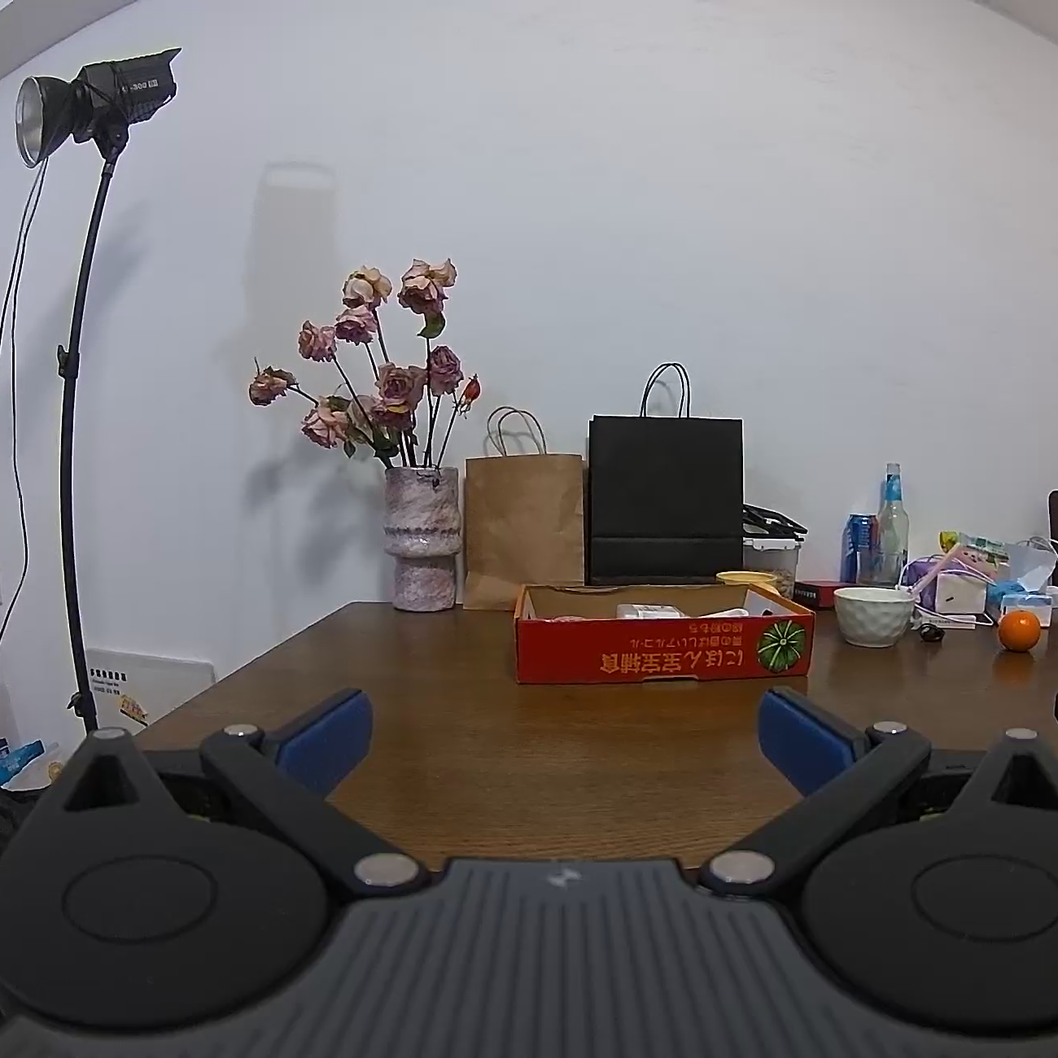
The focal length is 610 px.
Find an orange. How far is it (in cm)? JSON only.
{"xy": [1019, 626], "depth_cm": 65.4}
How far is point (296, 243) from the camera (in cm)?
104.8
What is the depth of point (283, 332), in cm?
106.6
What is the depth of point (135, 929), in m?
0.040
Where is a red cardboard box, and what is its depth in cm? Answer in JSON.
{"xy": [599, 648], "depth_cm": 62.5}
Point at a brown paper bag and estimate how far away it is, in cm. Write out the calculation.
Location: (522, 501)
Edge pixels: (464, 508), (582, 509)
Apparent size = √((582 − 464)² + (509 − 508)²) = 118 px
Real size ≈ 20.9 cm
Depth = focal length × real size / apparent size = 610 × 20.9 / 118 = 108.0 cm
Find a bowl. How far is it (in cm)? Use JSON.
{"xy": [870, 615], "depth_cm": 73.0}
